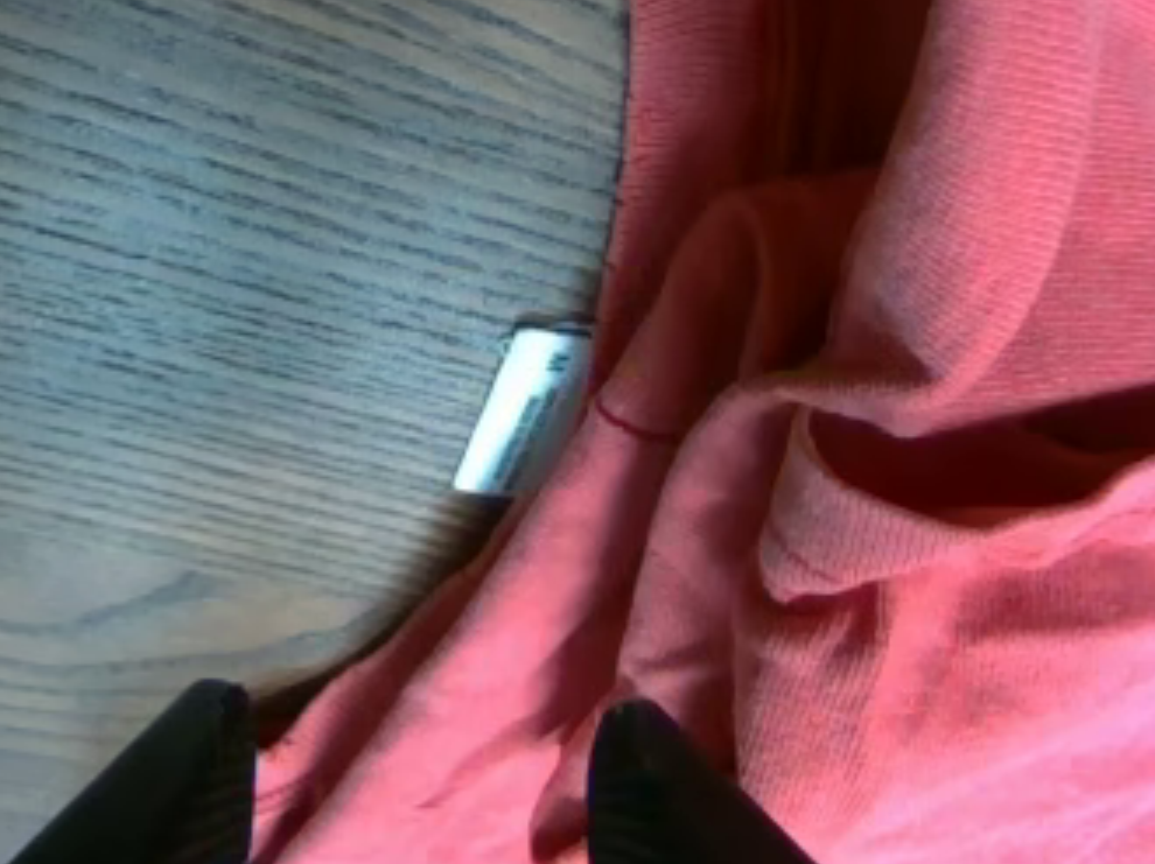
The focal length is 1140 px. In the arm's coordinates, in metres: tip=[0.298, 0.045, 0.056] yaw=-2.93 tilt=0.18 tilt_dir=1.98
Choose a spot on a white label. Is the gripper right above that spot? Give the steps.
White label: at (533, 404)
Going straight down, the gripper lands at: (407, 294)
Error right in the image ≈ 0.017 m
Error up in the image ≈ -0.019 m
Image right, in the arm's axes = (cos(yaw), sin(yaw)) = (cos(-2.93), sin(-2.93)) = (-0.978, -0.210)
Image up, in the arm's axes = (-sin(yaw), cos(yaw)) = (0.210, -0.978)
Move = error right × image right + error up × image up = 0.017 × (-0.978, -0.210) + (-0.019) × (0.210, -0.978) = (-0.021, 0.015) m
New position = tip + move = (0.298, 0.045) + (-0.021, 0.015) = (0.277, 0.060) m
Distance to move = √((-0.021)² + 0.015²) = 0.026 m
Lined up (within 0.02 m)? 0.026 ≥ 0.02, so no
